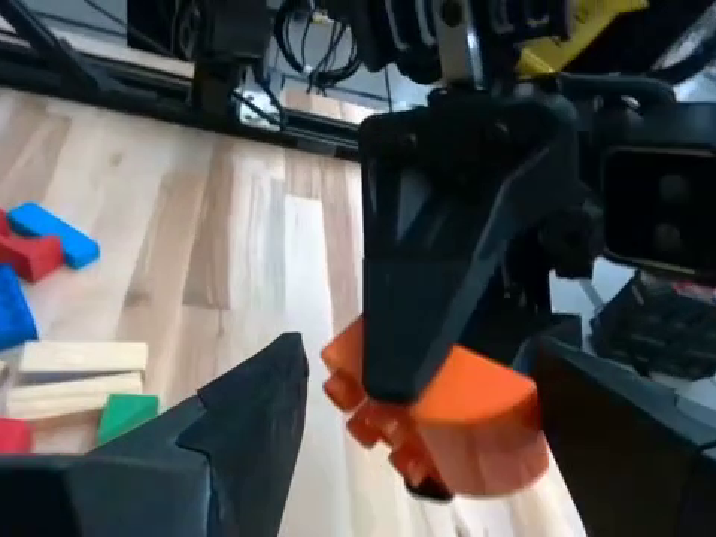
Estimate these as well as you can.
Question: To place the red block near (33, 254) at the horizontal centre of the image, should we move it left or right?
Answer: Right.

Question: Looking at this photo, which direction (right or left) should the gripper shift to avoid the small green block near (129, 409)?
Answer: Right.

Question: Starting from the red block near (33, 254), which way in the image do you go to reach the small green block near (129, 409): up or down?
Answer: Down.

